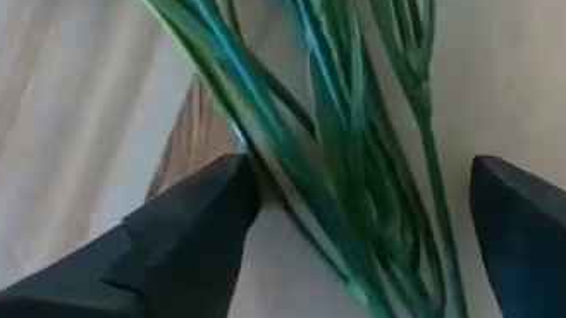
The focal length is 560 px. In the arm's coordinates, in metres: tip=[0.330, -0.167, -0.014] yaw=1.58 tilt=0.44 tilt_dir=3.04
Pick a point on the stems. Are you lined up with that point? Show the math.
Stems: pixel (327, 117)
Spot straight below the gripper: (364, 185)
Offset right in the picture ≈ -0.008 m
Offset up in the picture ≈ 0.013 m
Picture right, in the arm's axes = (cos(yaw), sin(yaw)) = (cos(1.58), sin(1.58)) = (-0.009, 1.000)
Picture up, in the arm's axes = (-sin(yaw), cos(yaw)) = (-1.000, -0.009)
Move = offset right × picture right + offset up × picture up = -0.008 × (-0.009, 1.000) + 0.013 × (-1.000, -0.009) = (-0.013, -0.008) m
Goal = tip + move = (0.330, -0.167) + (-0.013, -0.008) = (0.317, -0.175) m
Length of the move = √((-0.013)² + (-0.008)²) = 0.015 m
Lined up (within 0.02 m)? 0.015 < 0.02, so yes
